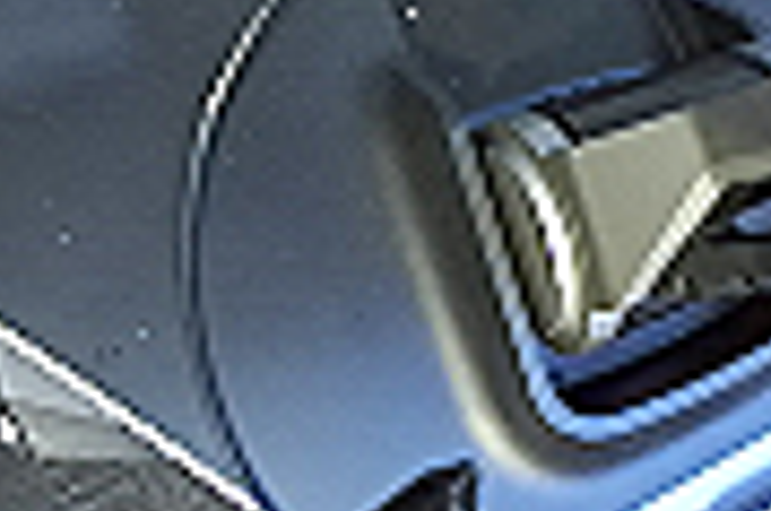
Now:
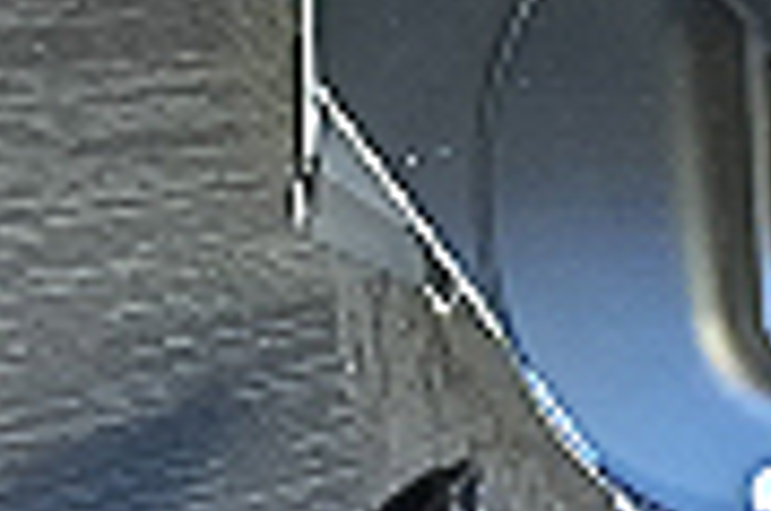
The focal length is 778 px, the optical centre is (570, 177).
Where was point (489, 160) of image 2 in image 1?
[201, 324]
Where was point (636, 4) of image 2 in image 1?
[329, 111]
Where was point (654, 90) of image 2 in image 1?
[370, 196]
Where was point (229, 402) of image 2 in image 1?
out of view
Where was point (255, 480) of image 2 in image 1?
out of view
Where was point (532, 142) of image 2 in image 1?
[247, 290]
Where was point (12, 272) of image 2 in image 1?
out of view
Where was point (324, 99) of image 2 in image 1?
out of view
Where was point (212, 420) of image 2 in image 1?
out of view
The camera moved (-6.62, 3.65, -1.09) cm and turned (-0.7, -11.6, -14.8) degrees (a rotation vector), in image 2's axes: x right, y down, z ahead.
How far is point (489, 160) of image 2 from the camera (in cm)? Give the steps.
Match in image 1: (201, 324)
Lens distortion: small
With the camera's turn undone = (201, 324) rotated by (0.7, 11.6, 14.8) degrees = (357, 232)
Parallax in x = 357 − 489 = -132 px
Pixels from centre = 357 − 570 = -213 px
Depth = (focal length × move right − pixels from centre × move ahead) ÷ parallax = (778 × (-6.62) − (-213) × (-1.09)) ÷ (-132) = (-5150.36 − 232.17) ÷ (-132) = -5382.53 ÷ (-132) = 40.8 cm
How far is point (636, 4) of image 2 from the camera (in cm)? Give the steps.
Match in image 1: (329, 111)
Lens distortion: small
With the camera's turn undone = (329, 111) rotated by (0.7, 11.6, 14.8) degrees = (516, 67)
Parallax in x = 516 − 636 = -120 px
Pixels from centre = 516 − 570 = -54 px
Depth = (focal length × move right − pixels from centre × move ahead) ÷ parallax = (778 × (-6.62) − (-54) × (-1.09)) ÷ (-120) = (-5150.36 − 58.86) ÷ (-120) = -5209.22 ÷ (-120) = 43.4 cm
